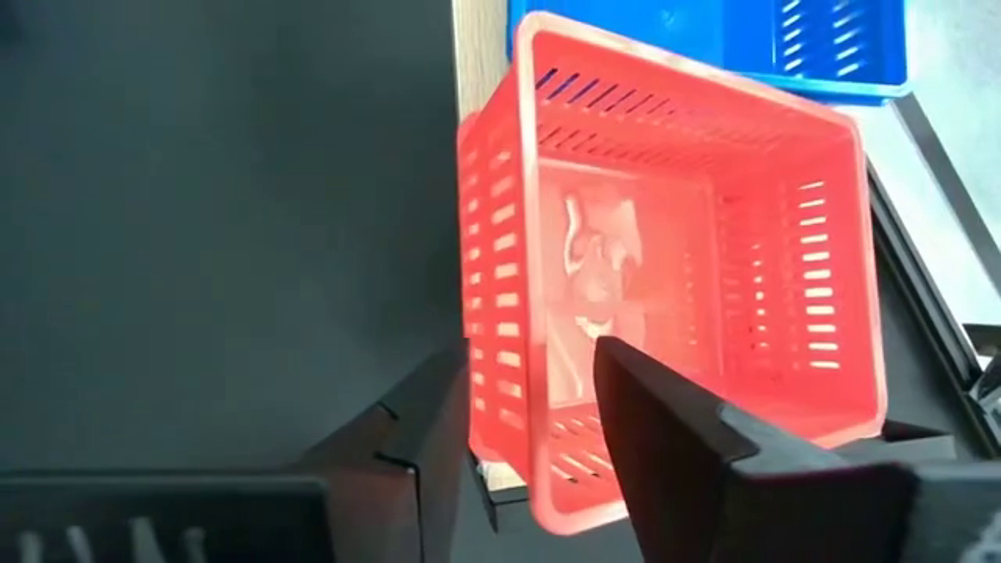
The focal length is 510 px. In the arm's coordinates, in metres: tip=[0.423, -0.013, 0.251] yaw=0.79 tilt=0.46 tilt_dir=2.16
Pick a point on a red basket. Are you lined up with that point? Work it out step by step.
Red basket: at (688, 282)
Where the gripper would land: (535, 363)
Gap right in the picture ≈ 0.095 m
Gap up in the picture ≈ 0.031 m
Picture right, in the arm's axes = (cos(yaw), sin(yaw)) = (cos(0.79), sin(0.79)) = (0.704, 0.710)
Picture up, in the arm's axes = (-sin(yaw), cos(yaw)) = (-0.710, 0.704)
Move = gap right × picture right + gap up × picture up = 0.095 × (0.704, 0.710) + 0.031 × (-0.710, 0.704) = (0.045, 0.089) m
Goal = tip + move = (0.423, -0.013) + (0.045, 0.089) = (0.468, 0.076) m
Length of the move = √(0.045² + 0.089²) = 0.100 m
Lined up (within 0.02 m)? 0.100 ≥ 0.02, so no
